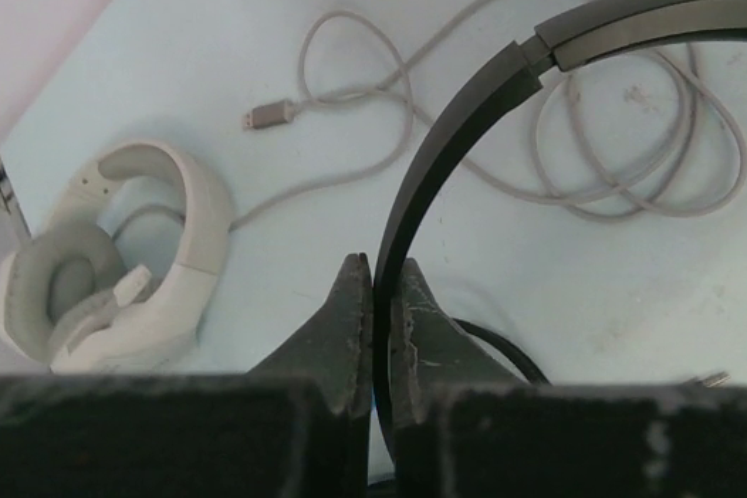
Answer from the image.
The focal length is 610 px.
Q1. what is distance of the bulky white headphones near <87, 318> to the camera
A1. 0.428 meters

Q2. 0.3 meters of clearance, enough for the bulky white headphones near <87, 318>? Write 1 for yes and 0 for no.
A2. 1

